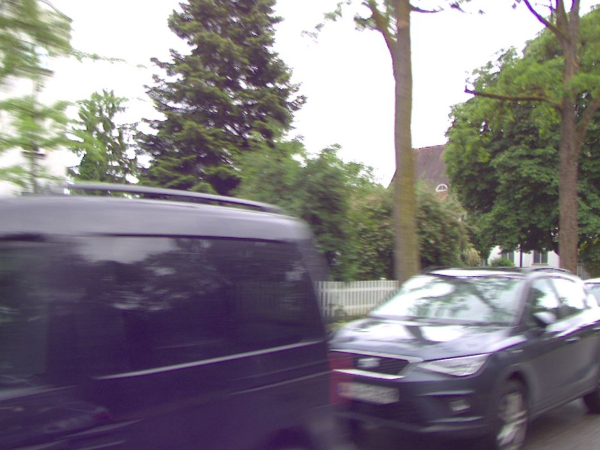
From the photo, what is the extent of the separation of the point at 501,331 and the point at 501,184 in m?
30.5

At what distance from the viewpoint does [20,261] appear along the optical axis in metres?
1.87

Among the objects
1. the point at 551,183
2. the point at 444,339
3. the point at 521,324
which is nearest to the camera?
the point at 444,339

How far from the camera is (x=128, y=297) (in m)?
2.26

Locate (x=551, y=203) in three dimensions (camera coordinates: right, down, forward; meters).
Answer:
(12.04, -0.93, 31.65)

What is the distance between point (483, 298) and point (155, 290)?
6092 mm

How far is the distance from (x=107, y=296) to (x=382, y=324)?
3691mm

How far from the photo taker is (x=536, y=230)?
114ft

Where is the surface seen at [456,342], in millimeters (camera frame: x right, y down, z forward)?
(1193, 900, 4847)

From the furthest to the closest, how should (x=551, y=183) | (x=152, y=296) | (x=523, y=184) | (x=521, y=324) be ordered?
(x=523, y=184) > (x=551, y=183) > (x=521, y=324) > (x=152, y=296)

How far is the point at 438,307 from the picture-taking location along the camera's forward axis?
7160 millimetres

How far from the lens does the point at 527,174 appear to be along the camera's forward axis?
31518 millimetres

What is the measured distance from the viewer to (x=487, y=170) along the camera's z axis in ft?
115

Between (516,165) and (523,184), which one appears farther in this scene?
(523,184)

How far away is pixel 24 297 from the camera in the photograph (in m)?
1.90

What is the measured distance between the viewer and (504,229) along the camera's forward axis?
32.1 m

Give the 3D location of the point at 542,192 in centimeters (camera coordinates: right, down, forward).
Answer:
(1173, -145, 3203)

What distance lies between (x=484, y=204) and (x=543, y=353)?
34.7 meters

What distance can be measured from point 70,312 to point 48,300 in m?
1.68

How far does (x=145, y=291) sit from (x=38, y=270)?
51 centimetres

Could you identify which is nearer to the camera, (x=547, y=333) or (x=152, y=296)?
(x=152, y=296)

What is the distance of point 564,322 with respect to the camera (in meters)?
5.95
